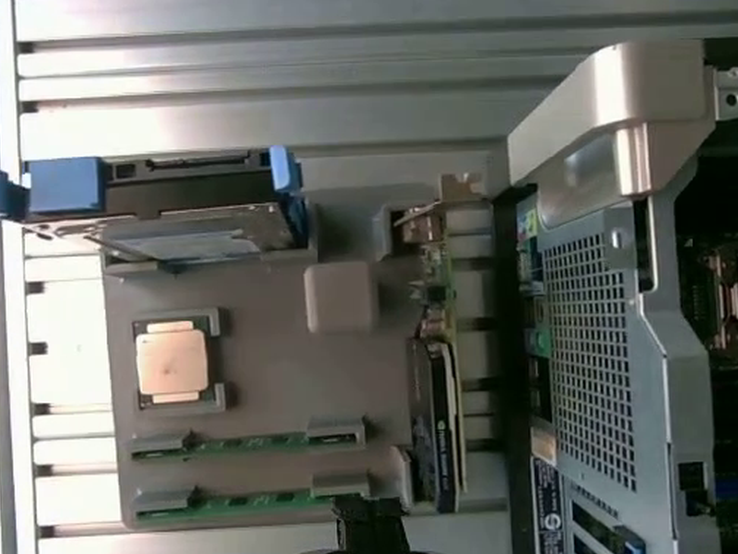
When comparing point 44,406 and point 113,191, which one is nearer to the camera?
point 113,191

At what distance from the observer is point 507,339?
14.81 inches

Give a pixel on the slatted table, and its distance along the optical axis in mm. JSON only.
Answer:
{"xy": [240, 34], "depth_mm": 389}

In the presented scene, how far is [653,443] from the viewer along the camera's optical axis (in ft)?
0.735

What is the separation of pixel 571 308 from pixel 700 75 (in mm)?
118

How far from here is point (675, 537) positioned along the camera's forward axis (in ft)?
0.700

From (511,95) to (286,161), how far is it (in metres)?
0.235

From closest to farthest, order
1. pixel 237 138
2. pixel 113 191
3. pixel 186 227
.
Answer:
pixel 113 191, pixel 186 227, pixel 237 138

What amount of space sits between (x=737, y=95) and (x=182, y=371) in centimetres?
30.9

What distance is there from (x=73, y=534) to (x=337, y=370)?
0.670 feet

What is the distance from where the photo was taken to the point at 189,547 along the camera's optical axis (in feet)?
1.178

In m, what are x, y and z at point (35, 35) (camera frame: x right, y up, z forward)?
(-0.223, 0.162, 0.379)

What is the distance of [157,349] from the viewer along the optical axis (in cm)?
34.7

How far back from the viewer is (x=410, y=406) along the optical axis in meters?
0.340

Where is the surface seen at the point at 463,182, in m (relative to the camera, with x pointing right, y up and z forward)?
(0.042, 0.042, 0.261)

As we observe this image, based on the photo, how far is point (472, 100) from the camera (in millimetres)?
395

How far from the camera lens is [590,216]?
0.271 metres

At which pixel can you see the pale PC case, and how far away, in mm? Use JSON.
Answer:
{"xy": [605, 109], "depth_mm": 228}

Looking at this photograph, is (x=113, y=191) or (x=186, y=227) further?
(x=186, y=227)
